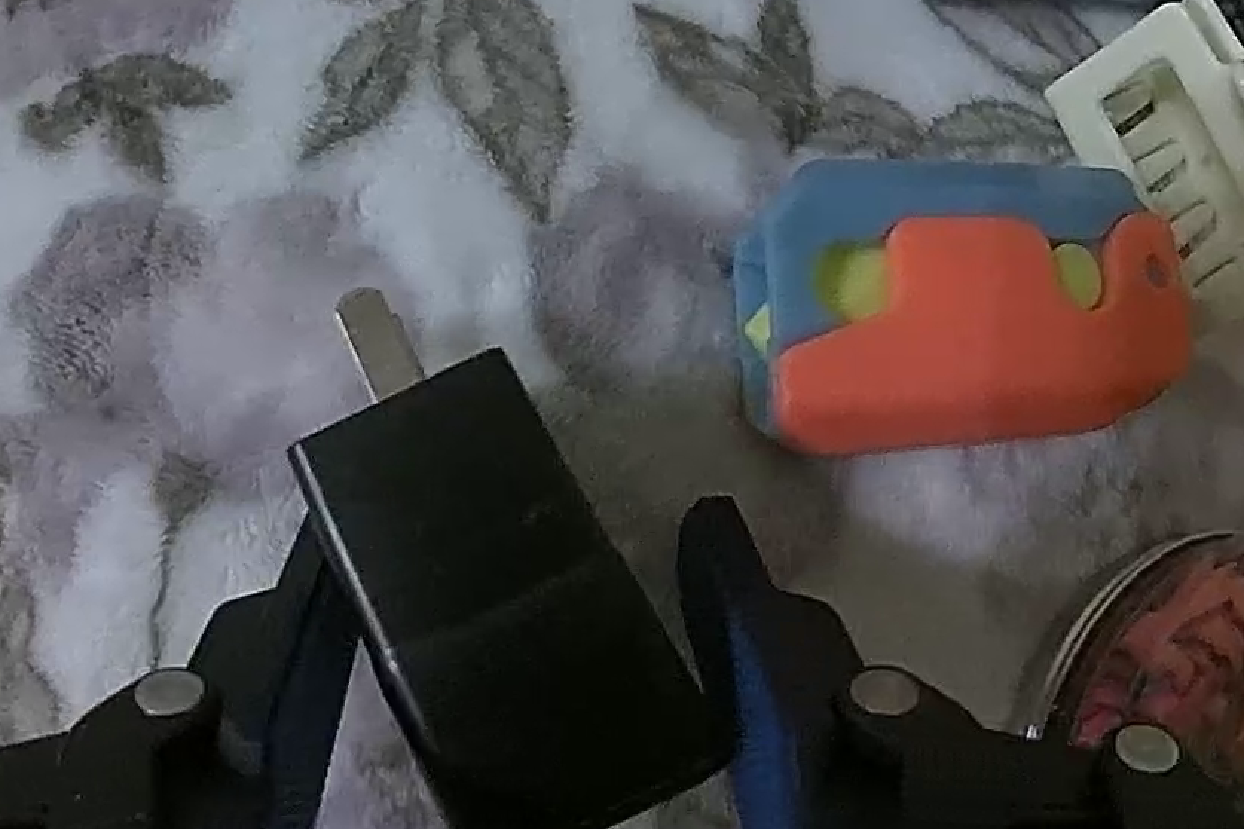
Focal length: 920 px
The black plug charger is approximately 27 millimeters in width.
The depth of the white clip @ (1225, 135) is 107 millimeters.
The depth of the black plug charger is 88 millimeters.
